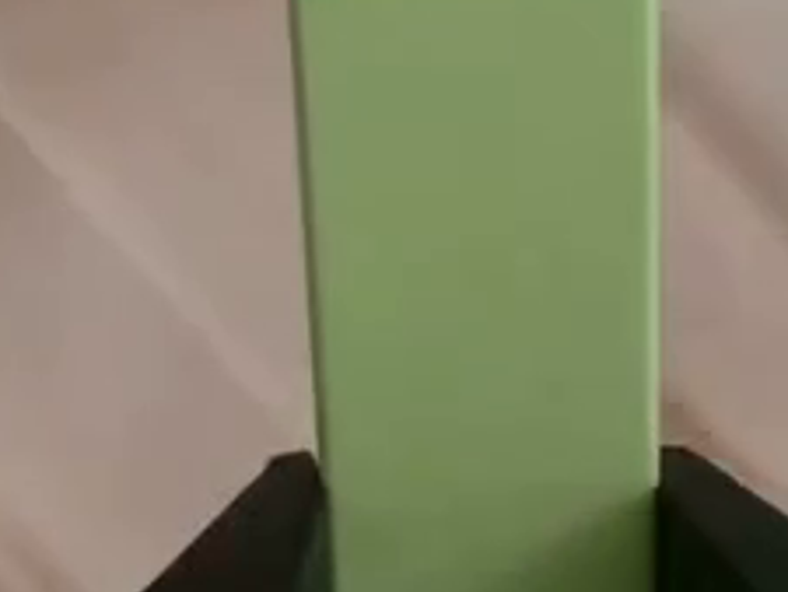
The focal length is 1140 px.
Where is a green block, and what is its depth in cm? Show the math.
Location: (481, 54)
Edge pixels: (313, 310), (656, 297)
Size in the image = sqrt((656 - 313)^2 + (310 - 297)^2) = 343 px
True size: about 2.8 cm
Depth = focal length * true size / size in the image = 1140 * 2.8 / 343 = 9.3 cm
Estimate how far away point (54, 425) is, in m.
0.207
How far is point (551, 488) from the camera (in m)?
0.096
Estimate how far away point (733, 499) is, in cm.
9.4
